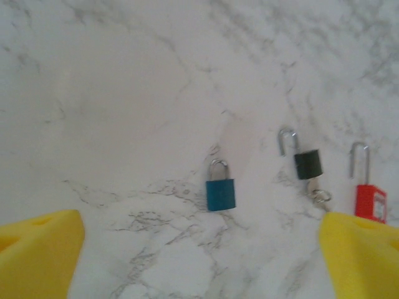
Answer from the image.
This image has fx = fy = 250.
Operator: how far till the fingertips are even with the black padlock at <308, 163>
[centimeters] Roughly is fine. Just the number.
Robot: 15
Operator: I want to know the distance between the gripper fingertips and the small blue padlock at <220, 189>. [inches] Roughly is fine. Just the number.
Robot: 4
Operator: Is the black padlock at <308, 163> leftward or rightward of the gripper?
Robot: right
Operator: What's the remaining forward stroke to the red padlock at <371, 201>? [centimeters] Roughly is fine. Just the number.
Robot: 17
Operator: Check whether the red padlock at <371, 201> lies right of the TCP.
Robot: yes
